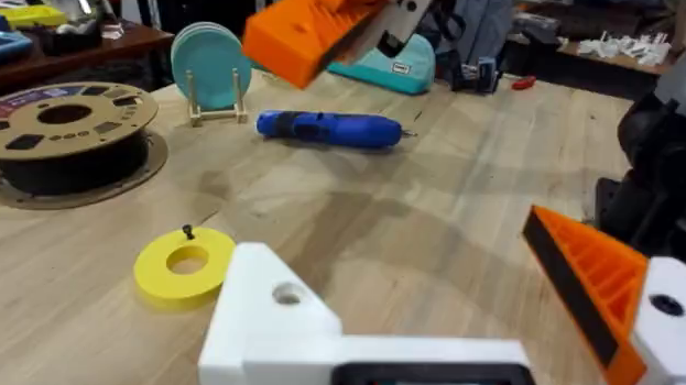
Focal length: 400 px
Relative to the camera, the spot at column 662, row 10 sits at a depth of 176.0 centimetres.
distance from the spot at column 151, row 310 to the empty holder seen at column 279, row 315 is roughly 26.1 centimetres
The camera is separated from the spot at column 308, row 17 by 22.2 centimetres.
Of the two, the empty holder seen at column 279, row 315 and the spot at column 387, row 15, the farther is the spot at column 387, row 15.
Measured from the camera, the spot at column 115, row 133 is 43.4 centimetres away.
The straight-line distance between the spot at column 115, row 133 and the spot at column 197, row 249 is 17.1 centimetres.
